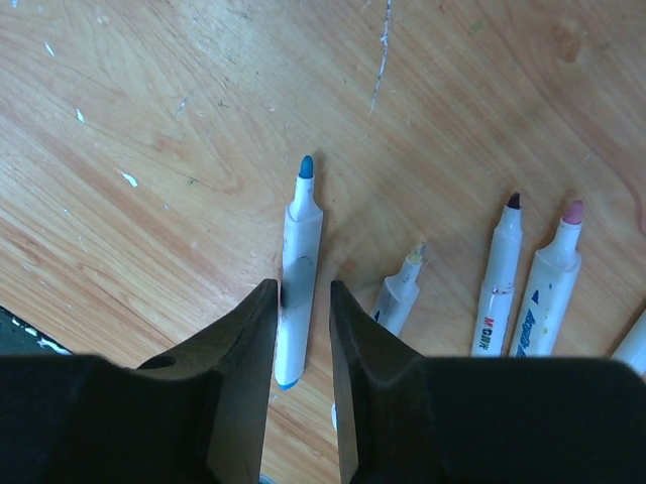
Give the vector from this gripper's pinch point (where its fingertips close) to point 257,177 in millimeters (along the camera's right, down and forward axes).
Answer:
(-14, -40, -17)

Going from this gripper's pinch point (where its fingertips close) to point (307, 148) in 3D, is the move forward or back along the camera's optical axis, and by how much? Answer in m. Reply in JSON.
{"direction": "back", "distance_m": 0.027}

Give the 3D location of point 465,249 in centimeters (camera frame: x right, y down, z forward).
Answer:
(4.8, 0.3, 12.9)

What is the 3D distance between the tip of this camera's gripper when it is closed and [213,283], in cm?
4.2

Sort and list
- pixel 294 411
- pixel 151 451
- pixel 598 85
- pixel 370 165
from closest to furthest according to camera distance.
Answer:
pixel 151 451 → pixel 598 85 → pixel 370 165 → pixel 294 411

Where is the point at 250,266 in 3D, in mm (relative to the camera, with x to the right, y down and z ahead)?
(-27, 11, 155)

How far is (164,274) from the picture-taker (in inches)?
6.68

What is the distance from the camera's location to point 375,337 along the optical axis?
91 mm

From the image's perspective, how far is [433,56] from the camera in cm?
10.0

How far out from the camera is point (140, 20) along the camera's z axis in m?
0.112

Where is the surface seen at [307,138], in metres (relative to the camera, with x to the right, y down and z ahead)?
(-0.004, -0.031, 0.120)

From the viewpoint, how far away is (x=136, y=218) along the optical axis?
155 mm

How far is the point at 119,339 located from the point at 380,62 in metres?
0.187

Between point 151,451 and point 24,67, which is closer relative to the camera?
point 151,451

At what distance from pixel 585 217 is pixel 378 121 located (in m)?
0.067

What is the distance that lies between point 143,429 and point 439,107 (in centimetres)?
10.0

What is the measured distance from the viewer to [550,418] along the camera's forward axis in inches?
1.23

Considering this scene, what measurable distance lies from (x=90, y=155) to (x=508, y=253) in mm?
148

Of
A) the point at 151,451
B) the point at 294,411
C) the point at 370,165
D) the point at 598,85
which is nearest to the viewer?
the point at 151,451

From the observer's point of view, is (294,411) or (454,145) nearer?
(454,145)

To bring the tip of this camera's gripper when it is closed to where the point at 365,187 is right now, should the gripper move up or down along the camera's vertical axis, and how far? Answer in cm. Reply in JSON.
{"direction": "up", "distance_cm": 3.6}

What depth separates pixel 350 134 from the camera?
4.59 inches

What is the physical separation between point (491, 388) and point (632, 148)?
0.103m

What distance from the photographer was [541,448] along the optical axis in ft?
0.098

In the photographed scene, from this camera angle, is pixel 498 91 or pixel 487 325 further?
pixel 487 325

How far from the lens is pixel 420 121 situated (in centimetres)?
11.0

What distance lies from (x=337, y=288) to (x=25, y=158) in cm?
13.1
